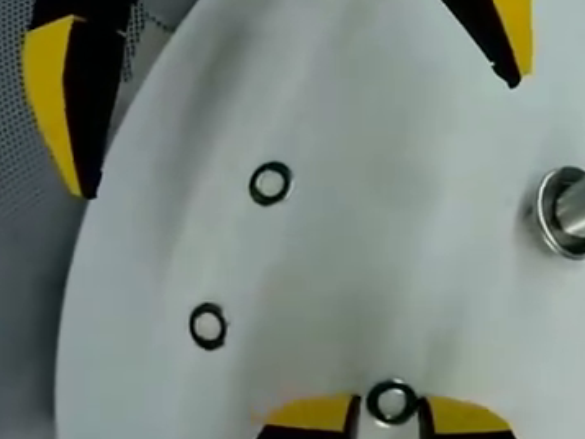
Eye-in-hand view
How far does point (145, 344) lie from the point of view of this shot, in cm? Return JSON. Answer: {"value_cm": 14}
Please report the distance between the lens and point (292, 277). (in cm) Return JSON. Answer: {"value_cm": 13}
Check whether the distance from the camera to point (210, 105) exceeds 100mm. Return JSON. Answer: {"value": true}
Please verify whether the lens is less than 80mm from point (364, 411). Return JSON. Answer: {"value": false}
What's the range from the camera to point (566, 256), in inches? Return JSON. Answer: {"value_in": 4}
